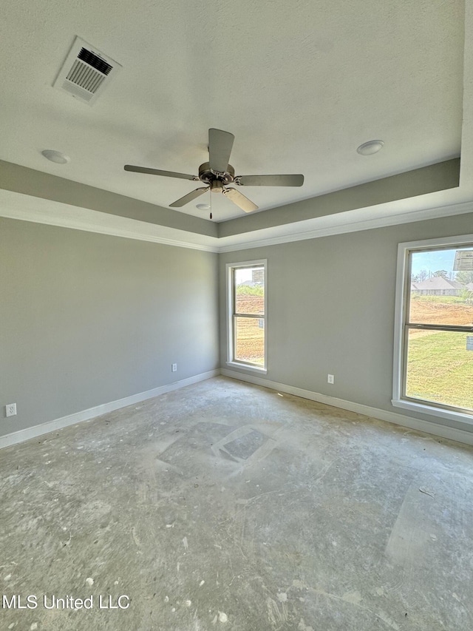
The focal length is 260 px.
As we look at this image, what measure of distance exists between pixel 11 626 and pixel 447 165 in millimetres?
4067

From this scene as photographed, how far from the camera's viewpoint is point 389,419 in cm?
310

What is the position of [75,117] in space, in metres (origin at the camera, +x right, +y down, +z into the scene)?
(-1.04, -1.28, 1.66)

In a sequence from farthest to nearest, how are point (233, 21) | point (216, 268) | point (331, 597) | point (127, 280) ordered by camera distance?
point (216, 268) > point (127, 280) > point (331, 597) > point (233, 21)

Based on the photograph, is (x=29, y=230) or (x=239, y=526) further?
(x=29, y=230)

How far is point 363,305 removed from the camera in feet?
10.6

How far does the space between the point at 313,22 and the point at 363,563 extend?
8.96 ft

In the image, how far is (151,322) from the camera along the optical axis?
3875 millimetres

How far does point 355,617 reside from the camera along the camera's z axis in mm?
1222

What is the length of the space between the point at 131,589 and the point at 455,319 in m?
3.46

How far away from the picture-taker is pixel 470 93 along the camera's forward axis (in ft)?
3.93

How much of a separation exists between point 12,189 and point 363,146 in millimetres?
2930

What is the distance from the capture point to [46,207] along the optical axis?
2582 millimetres

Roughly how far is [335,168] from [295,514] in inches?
112

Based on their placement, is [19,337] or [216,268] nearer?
[19,337]

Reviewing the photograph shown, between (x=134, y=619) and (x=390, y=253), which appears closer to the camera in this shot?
(x=134, y=619)

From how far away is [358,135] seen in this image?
6.13ft

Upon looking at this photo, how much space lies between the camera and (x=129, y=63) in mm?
1286

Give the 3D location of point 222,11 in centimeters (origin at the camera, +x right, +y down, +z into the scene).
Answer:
(-6, -126, 106)

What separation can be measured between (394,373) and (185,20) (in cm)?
344

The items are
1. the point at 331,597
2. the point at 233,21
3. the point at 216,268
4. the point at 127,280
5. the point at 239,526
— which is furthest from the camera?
the point at 216,268

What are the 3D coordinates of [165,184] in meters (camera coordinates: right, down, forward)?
(-0.72, -1.34, 2.63)

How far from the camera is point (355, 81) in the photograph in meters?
1.40
